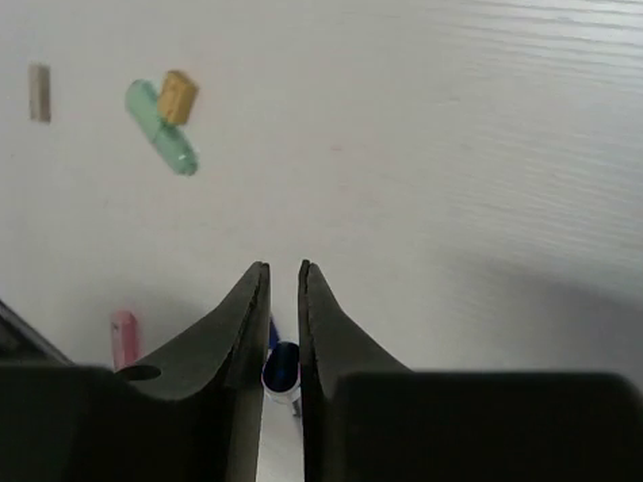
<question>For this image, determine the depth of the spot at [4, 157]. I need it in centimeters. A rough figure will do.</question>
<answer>60 cm</answer>
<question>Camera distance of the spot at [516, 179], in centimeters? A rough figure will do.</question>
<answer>24 cm</answer>
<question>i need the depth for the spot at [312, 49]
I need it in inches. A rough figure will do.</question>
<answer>12 in</answer>
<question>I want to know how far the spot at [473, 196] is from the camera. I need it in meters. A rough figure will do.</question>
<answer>0.26 m</answer>
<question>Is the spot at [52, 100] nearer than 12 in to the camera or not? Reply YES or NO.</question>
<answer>NO</answer>
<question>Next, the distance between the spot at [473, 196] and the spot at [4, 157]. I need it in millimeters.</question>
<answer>561 mm</answer>
